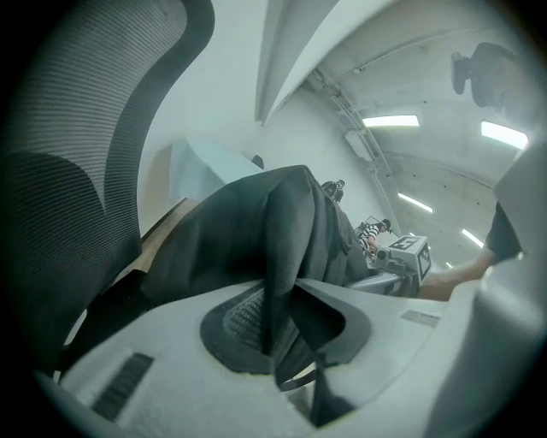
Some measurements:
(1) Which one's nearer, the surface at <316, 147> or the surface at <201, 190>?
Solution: surface at <201, 190>
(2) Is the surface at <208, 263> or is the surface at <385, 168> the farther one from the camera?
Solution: surface at <385, 168>
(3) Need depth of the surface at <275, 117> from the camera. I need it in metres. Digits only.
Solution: 3.0
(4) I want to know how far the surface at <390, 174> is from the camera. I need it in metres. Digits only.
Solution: 3.2
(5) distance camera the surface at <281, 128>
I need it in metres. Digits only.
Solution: 3.1
